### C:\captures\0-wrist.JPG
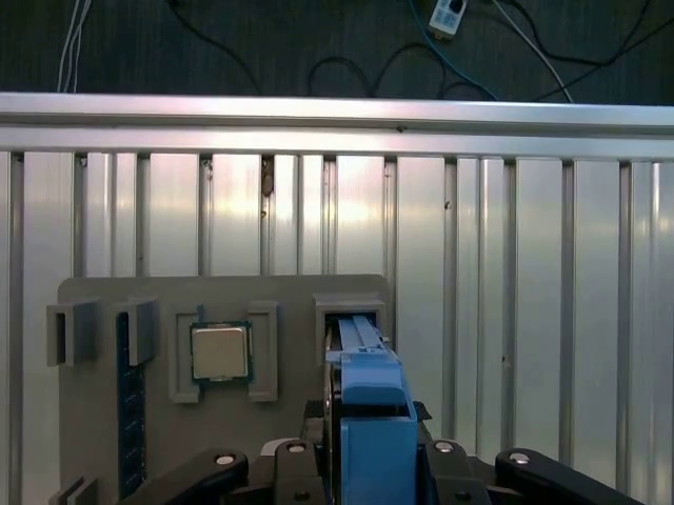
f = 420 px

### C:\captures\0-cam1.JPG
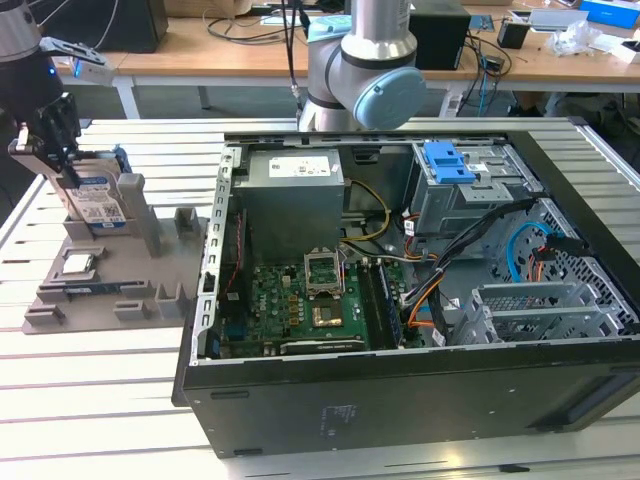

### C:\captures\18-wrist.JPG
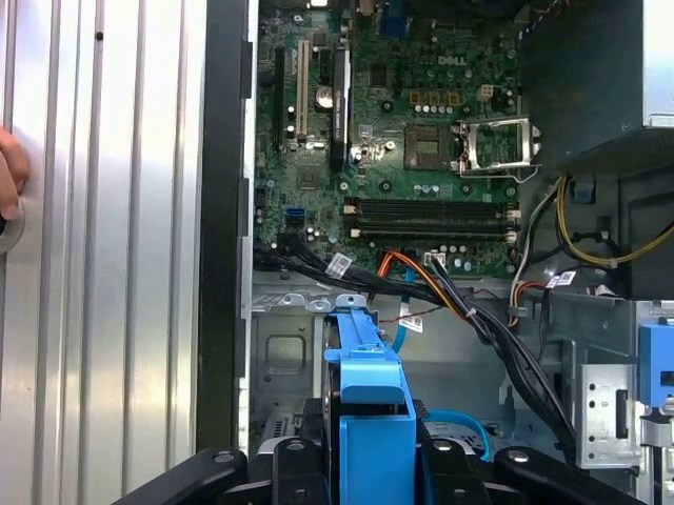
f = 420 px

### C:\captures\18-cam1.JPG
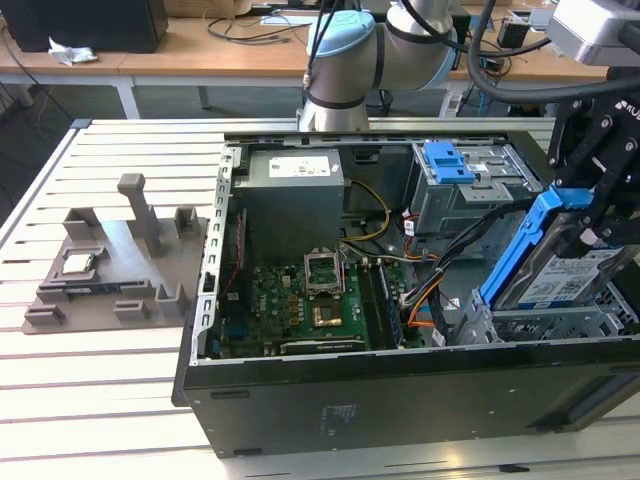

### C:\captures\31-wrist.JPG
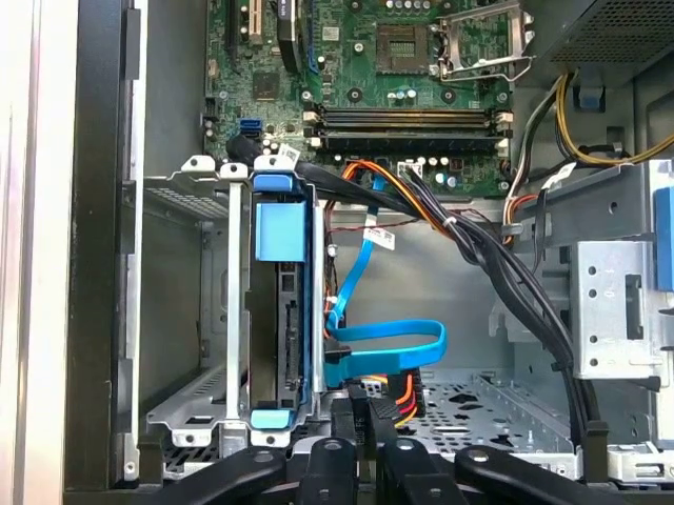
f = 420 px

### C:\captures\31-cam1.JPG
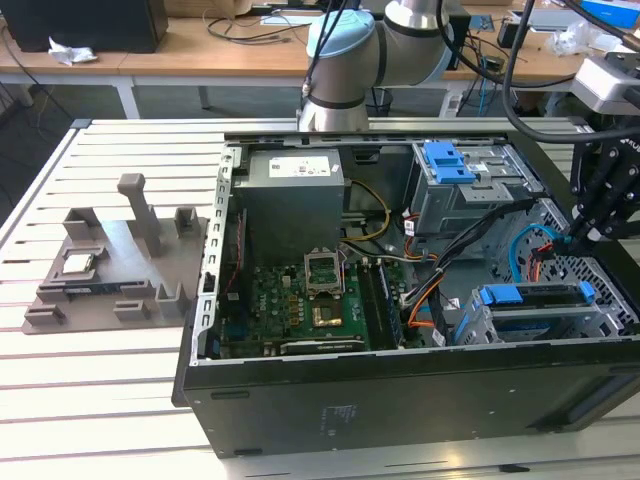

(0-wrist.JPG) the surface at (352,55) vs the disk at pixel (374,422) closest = The disk at pixel (374,422).
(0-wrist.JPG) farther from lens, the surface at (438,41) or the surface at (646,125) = The surface at (438,41).
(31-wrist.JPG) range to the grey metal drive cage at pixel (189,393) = 0.233 metres.
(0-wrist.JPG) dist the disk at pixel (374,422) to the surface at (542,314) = 0.207 metres.
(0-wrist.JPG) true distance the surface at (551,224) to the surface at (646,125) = 0.094 metres.
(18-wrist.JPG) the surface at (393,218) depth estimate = 0.377 metres.
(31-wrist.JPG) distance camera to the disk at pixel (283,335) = 0.191 metres.
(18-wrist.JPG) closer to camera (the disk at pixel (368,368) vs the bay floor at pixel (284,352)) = The disk.
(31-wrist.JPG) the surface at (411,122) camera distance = 0.326 metres.
